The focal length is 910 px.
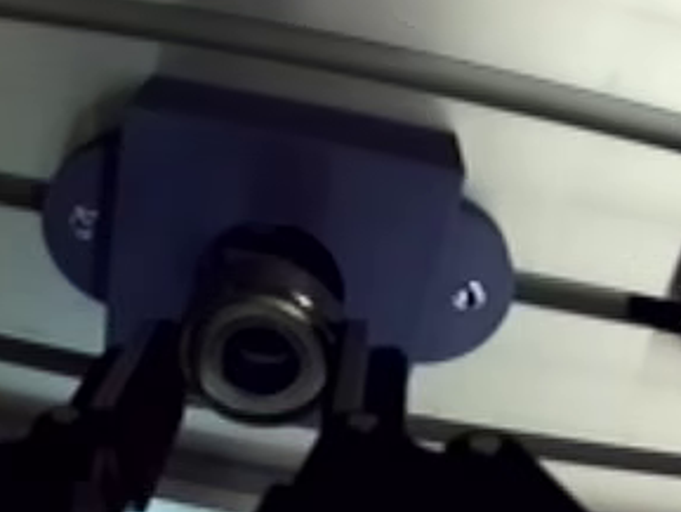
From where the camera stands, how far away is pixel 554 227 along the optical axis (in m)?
0.22

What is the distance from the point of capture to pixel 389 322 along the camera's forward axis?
0.681 ft

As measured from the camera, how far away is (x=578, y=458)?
0.26m

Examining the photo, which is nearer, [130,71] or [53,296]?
[130,71]

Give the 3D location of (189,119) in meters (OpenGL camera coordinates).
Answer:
(-0.032, 0.029, -0.189)

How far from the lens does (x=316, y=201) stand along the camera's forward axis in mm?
196

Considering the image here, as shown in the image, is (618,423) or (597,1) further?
(618,423)

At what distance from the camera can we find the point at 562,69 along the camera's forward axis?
204mm

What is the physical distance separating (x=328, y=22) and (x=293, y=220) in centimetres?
4.6

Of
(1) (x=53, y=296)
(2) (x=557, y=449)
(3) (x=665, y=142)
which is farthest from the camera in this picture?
(2) (x=557, y=449)

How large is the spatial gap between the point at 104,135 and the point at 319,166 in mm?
58

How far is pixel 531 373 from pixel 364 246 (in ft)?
0.24

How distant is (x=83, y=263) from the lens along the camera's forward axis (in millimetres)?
221

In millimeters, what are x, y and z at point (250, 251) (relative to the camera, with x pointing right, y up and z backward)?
(-18, 1, -183)

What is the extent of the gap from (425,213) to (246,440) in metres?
0.10

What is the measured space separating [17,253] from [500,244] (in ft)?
0.42

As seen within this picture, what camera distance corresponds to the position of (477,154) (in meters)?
0.21

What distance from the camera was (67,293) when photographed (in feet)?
0.78

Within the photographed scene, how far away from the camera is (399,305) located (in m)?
0.21

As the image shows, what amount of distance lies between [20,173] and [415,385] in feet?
0.39

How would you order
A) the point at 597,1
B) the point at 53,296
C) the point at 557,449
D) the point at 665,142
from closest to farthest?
the point at 597,1, the point at 665,142, the point at 53,296, the point at 557,449

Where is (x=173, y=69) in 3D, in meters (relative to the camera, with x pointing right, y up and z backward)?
(-0.040, 0.044, -0.209)
